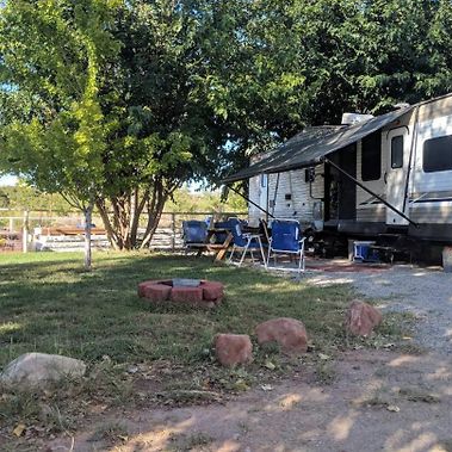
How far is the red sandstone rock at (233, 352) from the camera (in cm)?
445.7
